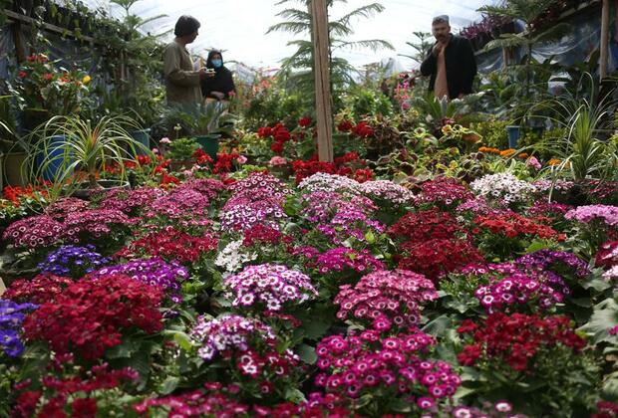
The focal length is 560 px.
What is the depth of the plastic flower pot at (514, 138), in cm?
655.1
